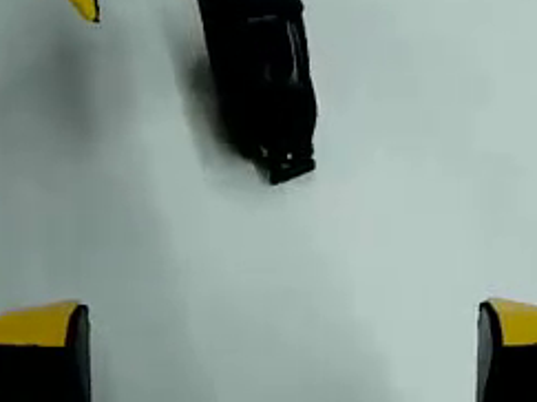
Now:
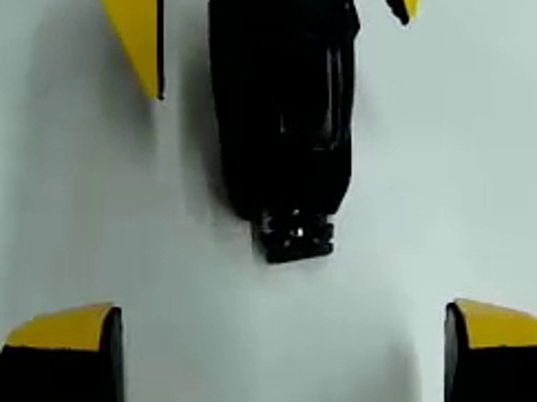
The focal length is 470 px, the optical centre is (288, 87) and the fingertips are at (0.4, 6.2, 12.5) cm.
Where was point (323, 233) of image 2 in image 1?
[307, 152]
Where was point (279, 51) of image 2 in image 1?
[253, 32]
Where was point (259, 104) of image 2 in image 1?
[246, 69]
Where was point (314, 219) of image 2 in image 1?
[298, 145]
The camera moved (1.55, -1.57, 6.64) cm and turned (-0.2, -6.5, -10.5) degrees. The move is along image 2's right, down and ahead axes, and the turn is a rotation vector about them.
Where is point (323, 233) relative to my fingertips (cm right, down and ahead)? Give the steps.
Match in image 1: (307, 152)
Lens distortion: too large to triangulate
Depth by eye ~ 15.8 cm
Right of the camera ~ 1.2 cm
Down from the camera ~ 5.1 cm
From the fingertips = (right, down, depth) - fingertips = (1.2, 5.1, 15.8) - (0.4, 6.2, 12.5) = (0.8, -1.1, 3.3) cm
Between the fingers? no
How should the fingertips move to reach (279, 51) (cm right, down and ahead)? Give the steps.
Match in image 1: (253, 32)
Lens distortion: small
Corrected for the turn = (253, 32) rotated by (0.2, 6.5, 10.5) degrees = (317, 30)
Disparity in x = 317 - 279 = 38 px
Pixels from centre = 317 - 288 = 29 px
Depth = (focal length * move right - pixels from centre * move ahead) / disparity = (470 * 1.55 - 29 * 6.64) / 38 = (728.5 - 192.56) / 38 = 535.94 / 38 = 14.1 cm
Right of the camera = (x - centre x) * depth / focal length = (279 - 288) * 14.1 / 470 = -0.3 cm
Down from the camera = (y - centre y) * depth / focal length = (51 - 87) * 14.1 / 470 = -1.1 cm
From the fingertips = (right, down, depth) - fingertips = (-0.3, -1.1, 14.1) - (0.4, 6.2, 12.5) = (-0.7, -7.3, 1.6) cm
Between the fingers? no
